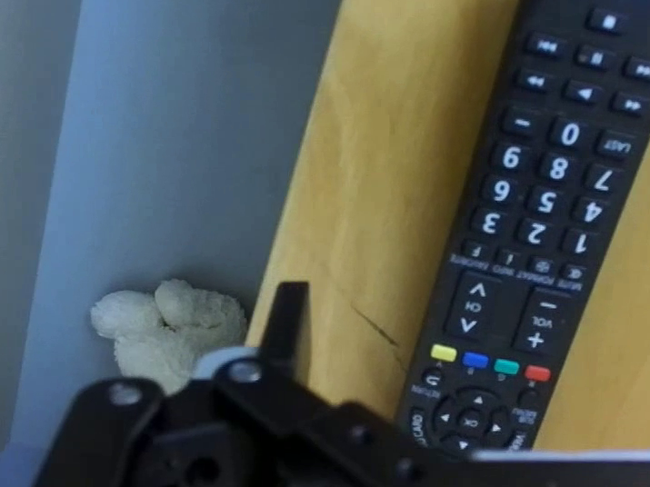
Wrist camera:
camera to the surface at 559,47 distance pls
0.184 meters
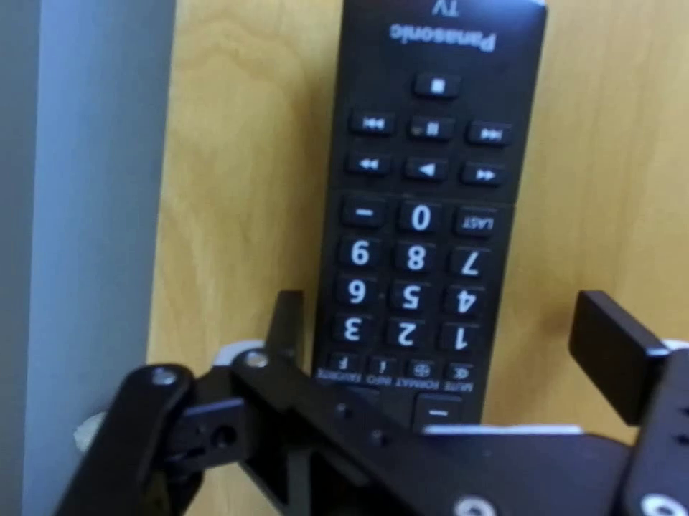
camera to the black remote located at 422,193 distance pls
0.135 meters
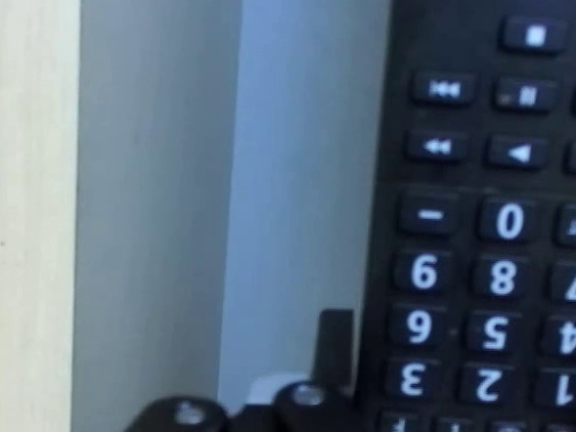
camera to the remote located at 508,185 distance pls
0.136 meters
